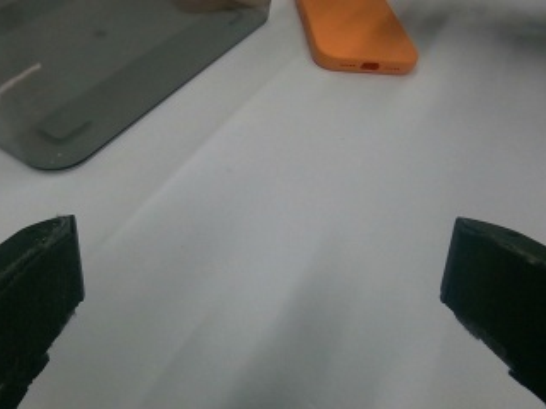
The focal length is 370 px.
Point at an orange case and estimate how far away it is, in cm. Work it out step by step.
Location: (360, 41)
Edge pixels: (307, 37), (408, 37)
Size in pixels = 408 - 307 = 101 px
Actual size ≈ 7.8 cm
Depth = focal length · actual size / size in pixels = 370 · 7.8 / 101 = 28.6 cm
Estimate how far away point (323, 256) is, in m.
0.172
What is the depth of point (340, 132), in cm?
22.4
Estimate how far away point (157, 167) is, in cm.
19.5
